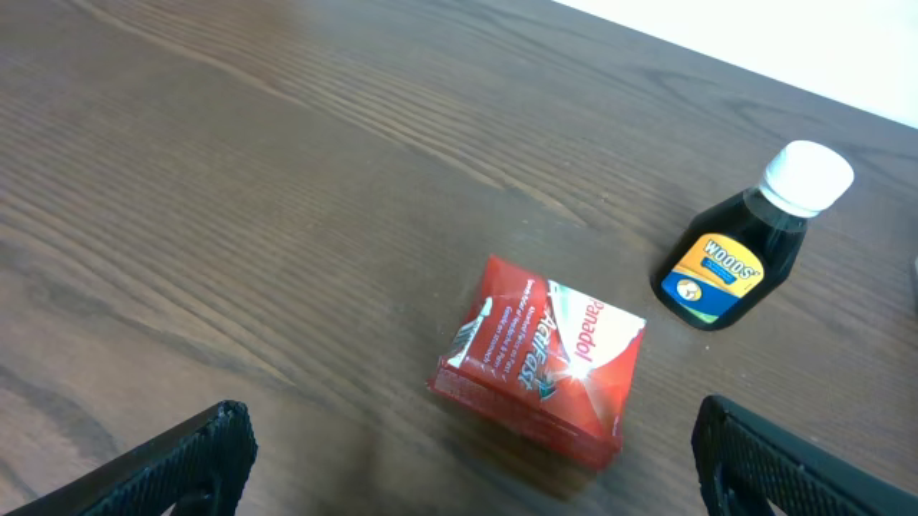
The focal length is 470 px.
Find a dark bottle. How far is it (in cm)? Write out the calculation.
Position in the image: (727, 264)
Endpoints: (676, 312), (834, 154)
Apparent size = √((834 − 676)² + (312 − 154)²) = 223 px
Physical size ≈ 10.9 cm
Distance = focal length × physical size ÷ apparent size = 470 × 10.9 ÷ 223 = 23.0 cm
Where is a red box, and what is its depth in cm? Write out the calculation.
Position in the image: (537, 366)
Endpoints: (465, 320), (625, 397)
Apparent size = √((625 − 465)² + (397 − 320)²) = 178 px
Physical size ≈ 7.8 cm
Distance = focal length × physical size ÷ apparent size = 470 × 7.8 ÷ 178 = 20.6 cm
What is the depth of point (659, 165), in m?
0.370
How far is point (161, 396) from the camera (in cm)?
20.3
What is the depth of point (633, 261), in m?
0.299
